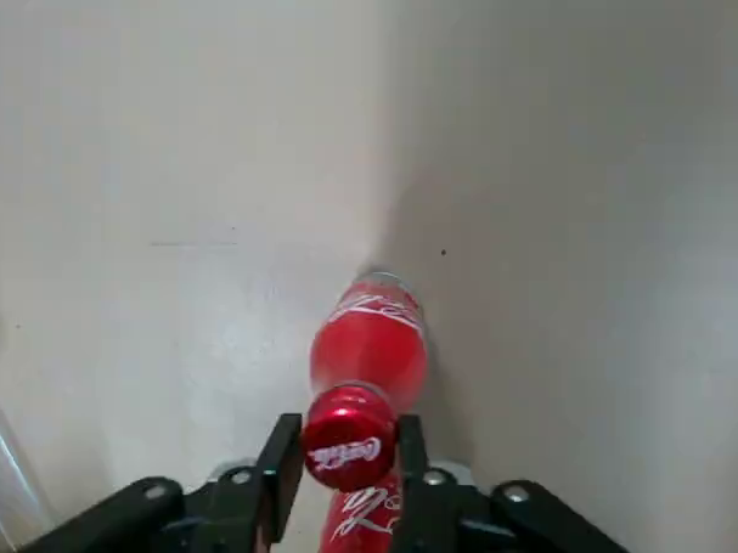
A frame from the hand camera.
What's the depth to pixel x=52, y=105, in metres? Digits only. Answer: 0.31
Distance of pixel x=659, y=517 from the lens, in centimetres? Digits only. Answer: 33
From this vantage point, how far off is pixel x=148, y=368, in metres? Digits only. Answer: 0.33
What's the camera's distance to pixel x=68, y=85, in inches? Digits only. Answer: 12
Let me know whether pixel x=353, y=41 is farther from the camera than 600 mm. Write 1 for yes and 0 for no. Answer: 0
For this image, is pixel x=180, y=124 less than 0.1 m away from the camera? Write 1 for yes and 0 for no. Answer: 0
